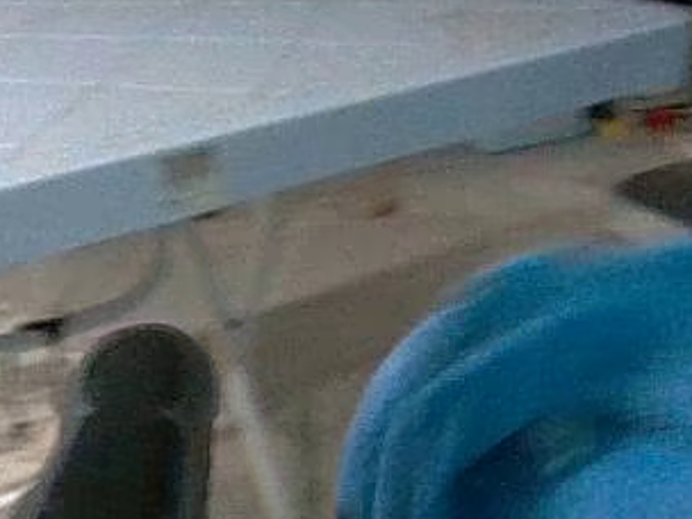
closer one? pixel (611, 374) / pixel (463, 124)
Options: pixel (463, 124) | pixel (611, 374)
pixel (611, 374)
For this photo, is pixel (504, 73) or pixel (604, 351) closer to the camera?
Options: pixel (504, 73) | pixel (604, 351)
pixel (604, 351)
Pixel (5, 126) nearer to the lens than pixel (520, 497)?
Options: Yes | No
No
what is distance between pixel (611, 374) and pixel (463, 124)
Options: 50.6 cm | 35.9 cm | 25.5 cm | 18.1 cm
50.6 cm
